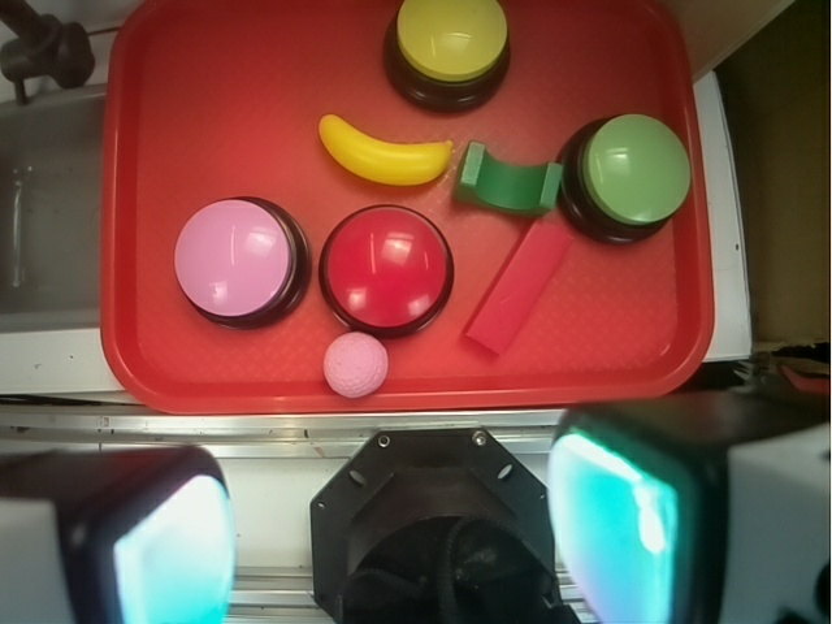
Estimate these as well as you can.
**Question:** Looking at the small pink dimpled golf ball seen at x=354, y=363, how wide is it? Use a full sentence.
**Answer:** The span of the small pink dimpled golf ball seen at x=354, y=363 from edge to edge is 3.9 centimeters.

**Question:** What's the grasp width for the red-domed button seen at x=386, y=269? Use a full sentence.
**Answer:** Side to side, the width of the red-domed button seen at x=386, y=269 is about 8.2 centimeters.

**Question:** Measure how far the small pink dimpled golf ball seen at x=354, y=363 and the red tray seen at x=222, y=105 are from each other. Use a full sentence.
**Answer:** A string stretched from the small pink dimpled golf ball seen at x=354, y=363 to the red tray seen at x=222, y=105 would measure 20.0 centimeters.

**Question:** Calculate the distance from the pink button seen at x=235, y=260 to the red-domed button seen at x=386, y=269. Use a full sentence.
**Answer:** The vector from the pink button seen at x=235, y=260 to the red-domed button seen at x=386, y=269 has a length of 8.9 centimeters.

